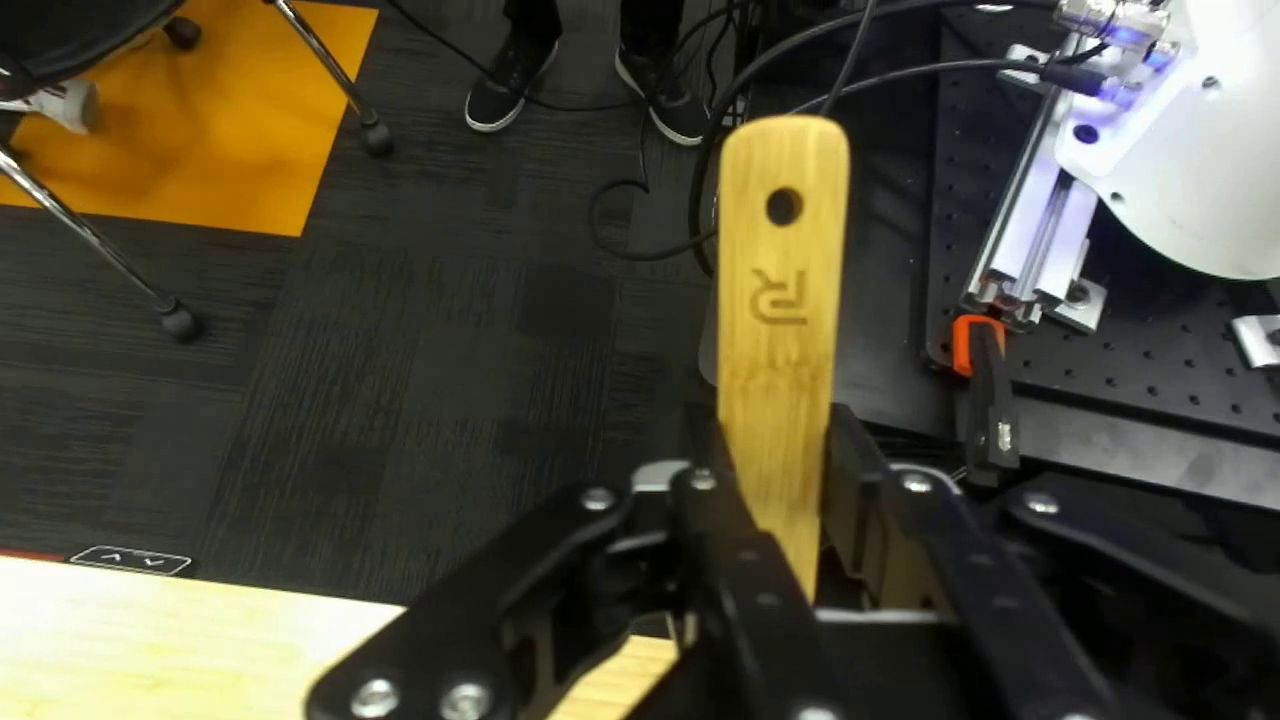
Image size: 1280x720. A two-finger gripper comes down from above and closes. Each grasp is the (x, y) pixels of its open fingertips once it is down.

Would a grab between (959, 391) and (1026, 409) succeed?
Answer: Yes

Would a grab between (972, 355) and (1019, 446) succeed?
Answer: No

